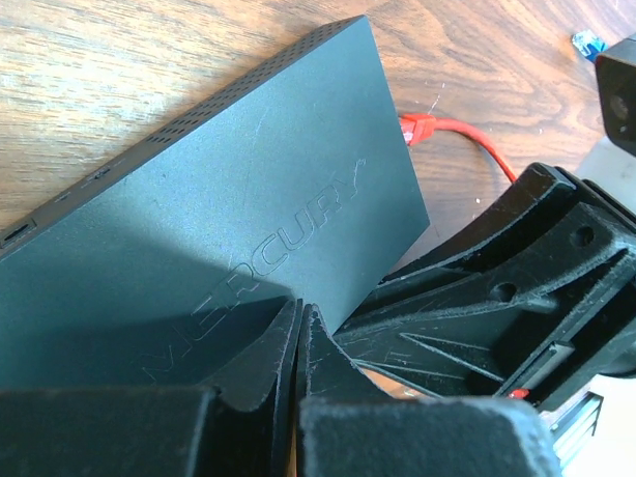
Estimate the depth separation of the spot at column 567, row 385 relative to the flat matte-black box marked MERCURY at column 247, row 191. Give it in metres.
0.031 m
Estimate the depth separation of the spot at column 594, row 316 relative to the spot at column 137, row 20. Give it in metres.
0.029 m
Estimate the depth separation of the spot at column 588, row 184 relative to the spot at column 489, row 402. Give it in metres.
0.133 m
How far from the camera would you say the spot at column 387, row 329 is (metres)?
0.168 m
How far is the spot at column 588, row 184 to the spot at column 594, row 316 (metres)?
0.056 m
